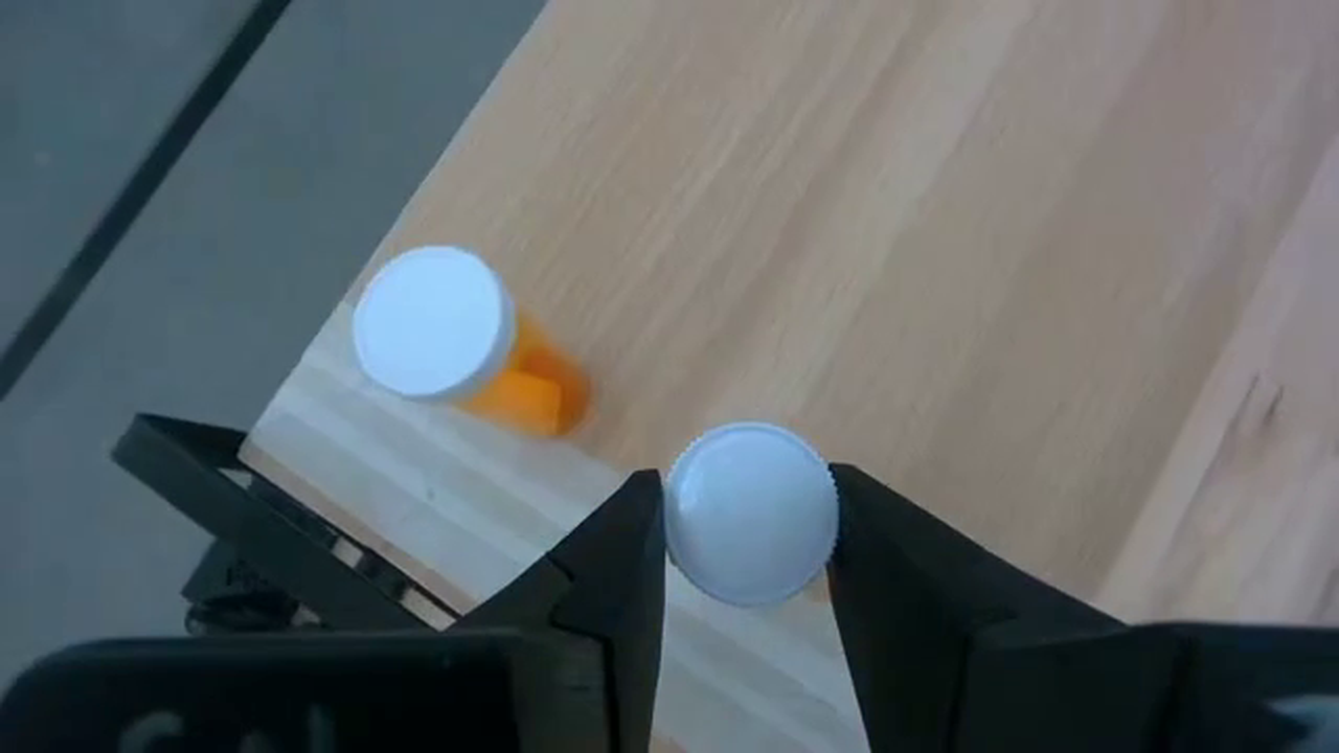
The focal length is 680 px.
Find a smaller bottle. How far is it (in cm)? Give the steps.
Position in the image: (448, 346)
Edge pixels: (457, 405), (496, 275)
Size in the image = √((496 − 457)² + (405 − 275)²) = 136 px
Real size ≈ 2.2 cm
Depth = focal length × real size ÷ size in the image = 680 × 2.2 ÷ 136 = 11.0 cm
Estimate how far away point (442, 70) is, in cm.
130.0
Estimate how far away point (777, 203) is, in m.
0.169
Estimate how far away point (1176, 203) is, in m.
0.155
